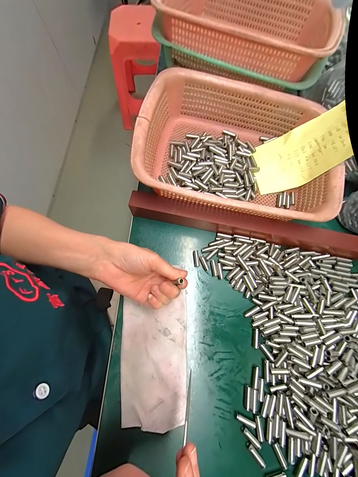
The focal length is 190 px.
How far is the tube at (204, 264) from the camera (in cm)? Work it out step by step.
Edge pixels: (201, 255), (207, 271)
Physical span ≈ 2.6 cm
Apparent span = √((207 − 201)² + (271 − 255)²) = 17 px
Depth = focal length × physical span / apparent span = 190 × 2.6 / 17 = 29.1 cm
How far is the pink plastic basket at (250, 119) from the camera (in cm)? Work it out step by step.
Edge pixels: (135, 124), (344, 170)
Physical span ≈ 34.5 cm
Apparent span = √((344 − 135)² + (170 − 124)²) = 214 px
Depth = focal length × physical span / apparent span = 190 × 34.5 / 214 = 30.6 cm
